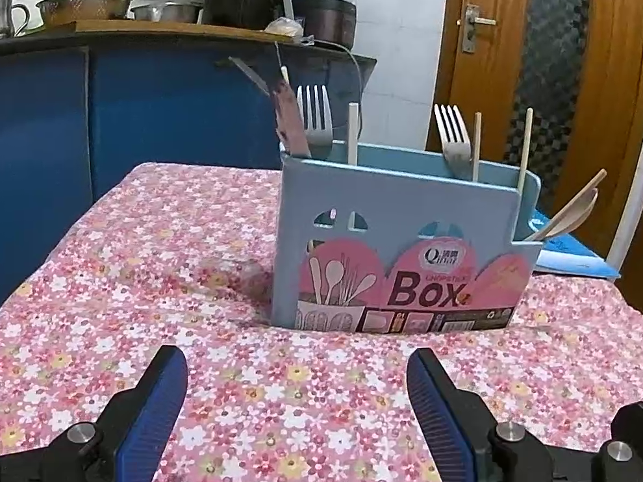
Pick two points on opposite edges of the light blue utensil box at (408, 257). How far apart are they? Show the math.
True size ≈ 12.8 cm
Edge pixels: (403, 332), (416, 150)
Size in the image = √((416 - 403)² + (332 - 150)²) = 182 px
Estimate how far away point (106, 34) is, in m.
0.47
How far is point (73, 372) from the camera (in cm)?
19.1
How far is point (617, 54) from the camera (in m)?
0.99
